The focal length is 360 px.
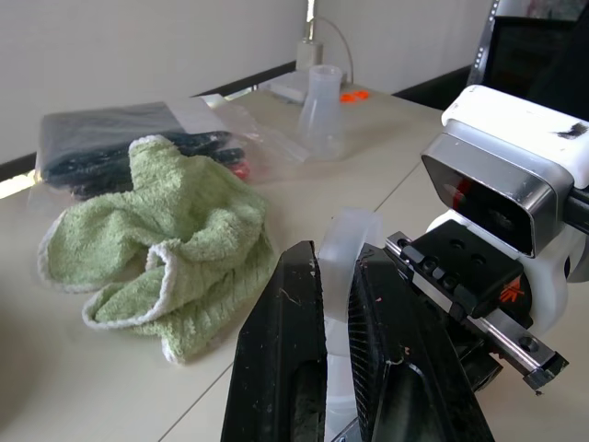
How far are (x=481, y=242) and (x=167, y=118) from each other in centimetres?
46.5

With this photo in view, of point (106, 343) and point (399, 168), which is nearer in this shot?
point (106, 343)

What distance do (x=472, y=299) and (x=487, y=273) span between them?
1.2 cm

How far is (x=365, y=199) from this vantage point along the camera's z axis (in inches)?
20.01

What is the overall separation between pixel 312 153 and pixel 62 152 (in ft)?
1.099

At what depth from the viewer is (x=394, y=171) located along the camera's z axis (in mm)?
569

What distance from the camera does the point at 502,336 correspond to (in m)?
0.128

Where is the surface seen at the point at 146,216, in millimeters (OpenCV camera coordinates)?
(-154, -5, 381)

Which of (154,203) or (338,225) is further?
(154,203)

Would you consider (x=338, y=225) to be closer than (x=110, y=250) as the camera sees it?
Yes

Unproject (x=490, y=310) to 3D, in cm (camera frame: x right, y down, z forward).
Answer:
(7.1, 3.2, 13.0)

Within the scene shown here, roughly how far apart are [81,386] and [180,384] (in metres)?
0.079

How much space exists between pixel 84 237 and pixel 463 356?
0.374 metres

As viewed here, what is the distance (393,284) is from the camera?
0.246 feet

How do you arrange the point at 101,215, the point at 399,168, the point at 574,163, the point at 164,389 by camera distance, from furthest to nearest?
the point at 399,168
the point at 101,215
the point at 164,389
the point at 574,163

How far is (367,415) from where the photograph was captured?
0.217 ft

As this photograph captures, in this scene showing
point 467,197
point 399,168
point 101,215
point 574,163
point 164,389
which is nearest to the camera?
point 574,163

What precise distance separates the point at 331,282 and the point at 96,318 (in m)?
0.288

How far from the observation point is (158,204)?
14.64 inches

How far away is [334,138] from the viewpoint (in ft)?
1.877

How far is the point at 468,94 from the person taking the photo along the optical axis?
114mm

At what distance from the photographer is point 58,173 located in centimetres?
40.6

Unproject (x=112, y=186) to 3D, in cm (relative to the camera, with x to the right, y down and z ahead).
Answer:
(-21.4, -4.2, 42.9)
